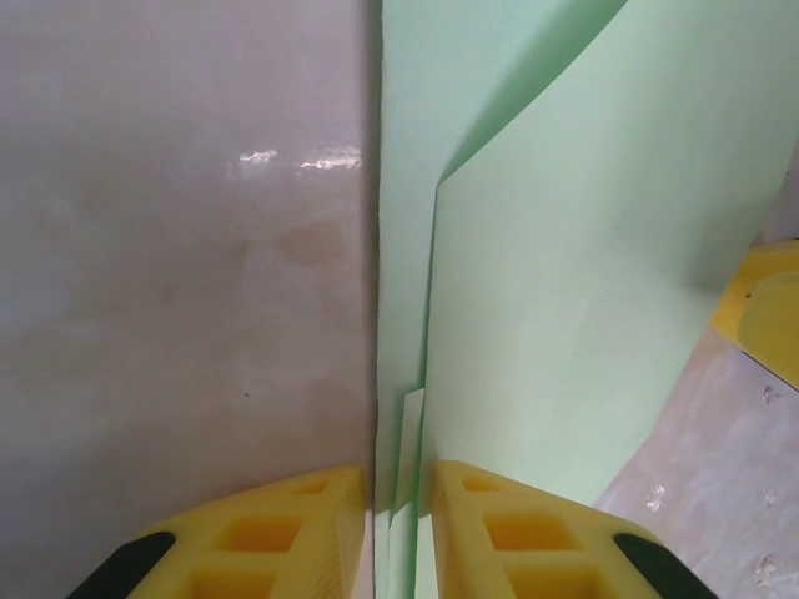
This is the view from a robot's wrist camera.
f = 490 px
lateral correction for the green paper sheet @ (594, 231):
right
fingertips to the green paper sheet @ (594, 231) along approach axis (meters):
0.03
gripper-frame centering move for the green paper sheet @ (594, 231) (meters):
right 0.04, up 0.04
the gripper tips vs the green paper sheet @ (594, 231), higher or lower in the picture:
lower
